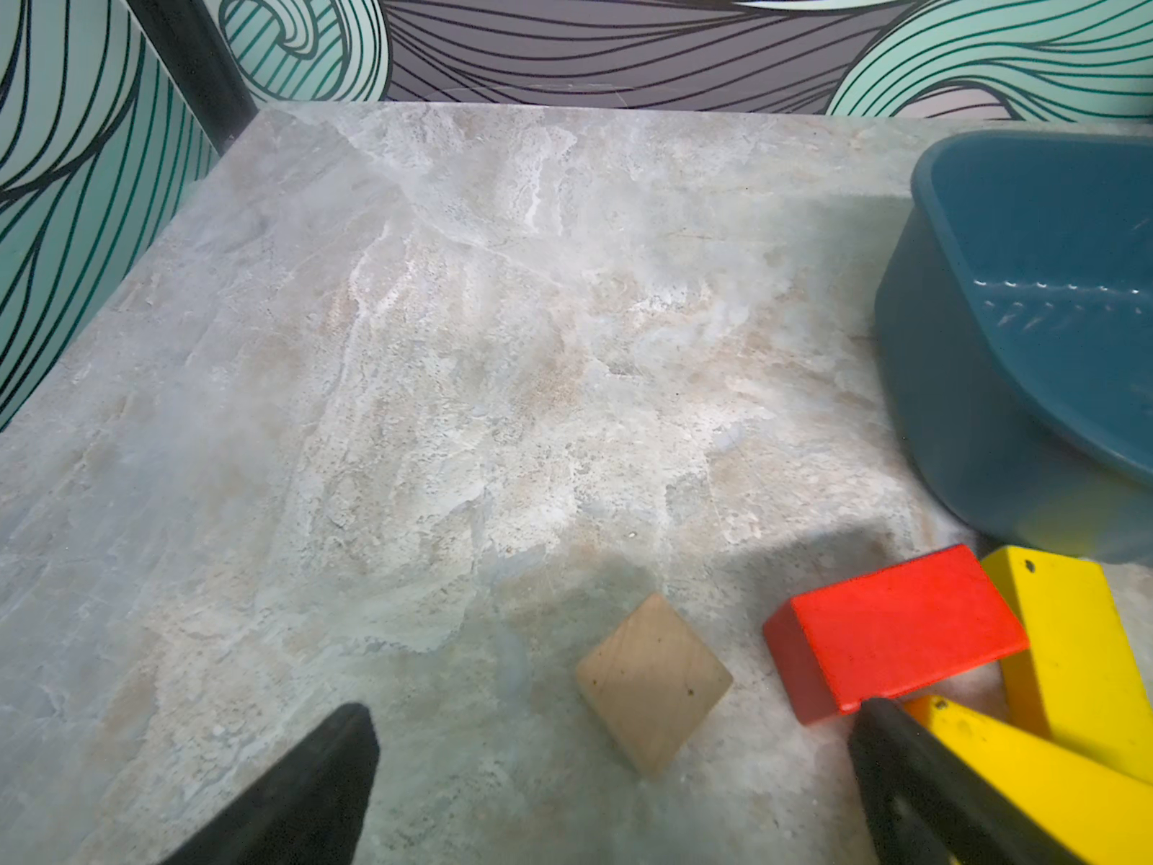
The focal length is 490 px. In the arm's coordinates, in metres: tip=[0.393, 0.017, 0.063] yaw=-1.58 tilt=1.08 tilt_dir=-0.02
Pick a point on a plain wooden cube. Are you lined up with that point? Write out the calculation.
Plain wooden cube: pixel (653, 682)
Where the gripper would land if lowered straight down: (614, 724)
Error right in the image ≈ 0.009 m
Error up in the image ≈ 0.008 m
Image right, in the arm's axes = (cos(yaw), sin(yaw)) = (cos(-1.58), sin(-1.58)) = (-0.009, -1.000)
Image up, in the arm's axes = (-sin(yaw), cos(yaw)) = (1.000, -0.009)
Move = error right * image right + error up * image up = 0.009 * (-0.009, -1.000) + 0.008 * (1.000, -0.009) = (0.008, -0.009) m
Goal = tip + move = (0.393, 0.017) + (0.008, -0.009) = (0.401, 0.008) m
Length of the move = sqrt(0.008^2 + (-0.009)^2) = 0.012 m
Lined up (within 0.02 m)? 0.012 < 0.02, so yes
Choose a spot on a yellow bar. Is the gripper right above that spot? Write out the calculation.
Yellow bar: pixel (1039, 786)
Where the gripper would land if lowered straight down: (614, 724)
Error right in the image ≈ 0.095 m
Error up in the image ≈ -0.012 m
Image right, in the arm's axes = (cos(yaw), sin(yaw)) = (cos(-1.58), sin(-1.58)) = (-0.009, -1.000)
Image up, in the arm's axes = (-sin(yaw), cos(yaw)) = (1.000, -0.009)
Move = error right * image right + error up * image up = 0.095 * (-0.009, -1.000) + (-0.012) * (1.000, -0.009) = (-0.013, -0.095) m
Goal = tip + move = (0.393, 0.017) + (-0.013, -0.095) = (0.380, -0.078) m
Length of the move = sqrt((-0.013)^2 + (-0.095)^2) = 0.096 m
Lined up (within 0.02 m)? 0.096 >= 0.02, so no
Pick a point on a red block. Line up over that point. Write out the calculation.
Red block: pixel (897, 628)
Where the gripper would land if lowered straight down: (614, 724)
Error right in the image ≈ 0.072 m
Error up in the image ≈ 0.020 m
Image right, in the arm's axes = (cos(yaw), sin(yaw)) = (cos(-1.58), sin(-1.58)) = (-0.009, -1.000)
Image up, in the arm's axes = (-sin(yaw), cos(yaw)) = (1.000, -0.009)
Move = error right * image right + error up * image up = 0.072 * (-0.009, -1.000) + 0.020 * (1.000, -0.009) = (0.019, -0.072) m
Goal = tip + move = (0.393, 0.017) + (0.019, -0.072) = (0.412, -0.055) m
Length of the move = sqrt(0.019^2 + (-0.072)^2) = 0.074 m
Lined up before the move (within 0.02 m)? 0.074 >= 0.02, so no
